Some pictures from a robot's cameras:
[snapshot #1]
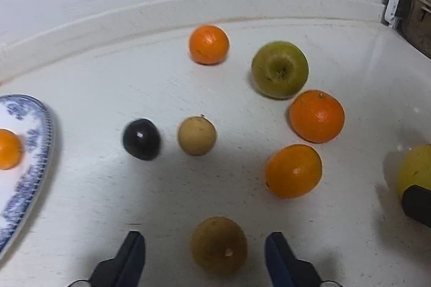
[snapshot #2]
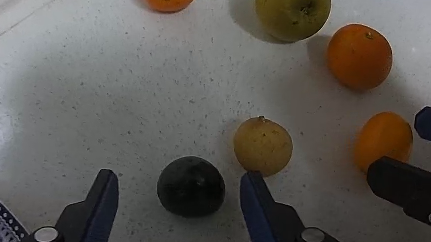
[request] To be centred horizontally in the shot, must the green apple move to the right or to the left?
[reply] Left.
